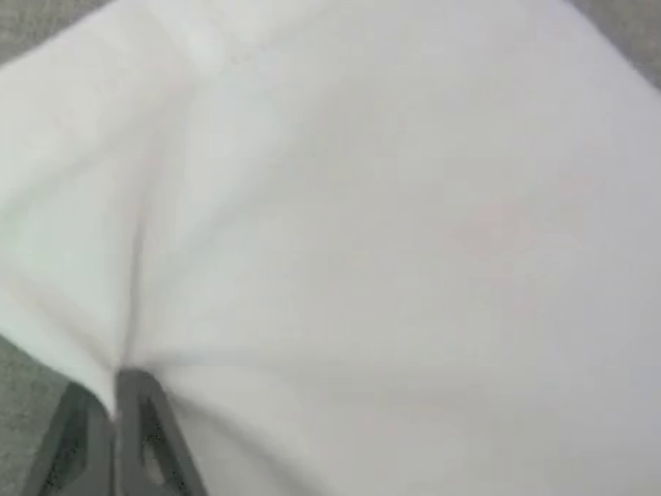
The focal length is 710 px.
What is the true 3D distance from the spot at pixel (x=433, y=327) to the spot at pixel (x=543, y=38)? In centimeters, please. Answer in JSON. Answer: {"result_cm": 6}
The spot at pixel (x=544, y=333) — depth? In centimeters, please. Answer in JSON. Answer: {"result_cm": 12}
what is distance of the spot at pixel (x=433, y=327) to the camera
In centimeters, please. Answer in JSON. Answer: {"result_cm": 12}
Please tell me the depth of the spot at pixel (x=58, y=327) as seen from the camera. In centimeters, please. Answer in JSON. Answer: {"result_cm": 10}
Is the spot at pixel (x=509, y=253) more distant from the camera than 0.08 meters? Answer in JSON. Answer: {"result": true}
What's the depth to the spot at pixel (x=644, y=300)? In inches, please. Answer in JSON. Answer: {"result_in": 5}
